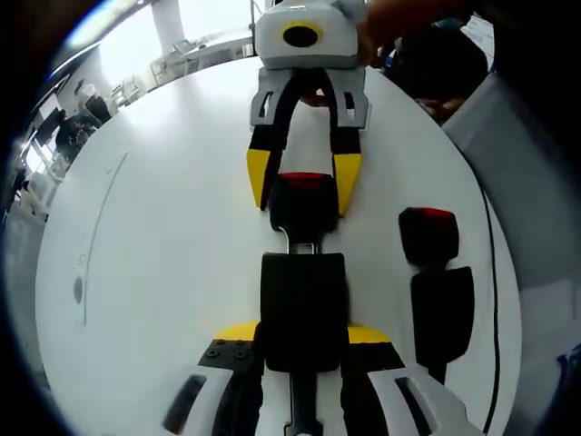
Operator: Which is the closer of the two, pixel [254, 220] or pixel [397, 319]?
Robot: pixel [397, 319]
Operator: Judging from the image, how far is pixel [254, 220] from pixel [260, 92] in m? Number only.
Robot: 0.116
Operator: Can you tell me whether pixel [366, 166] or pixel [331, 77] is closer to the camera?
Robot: pixel [331, 77]
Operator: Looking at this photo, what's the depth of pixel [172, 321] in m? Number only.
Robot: 0.123
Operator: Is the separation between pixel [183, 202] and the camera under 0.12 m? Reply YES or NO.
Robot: NO.
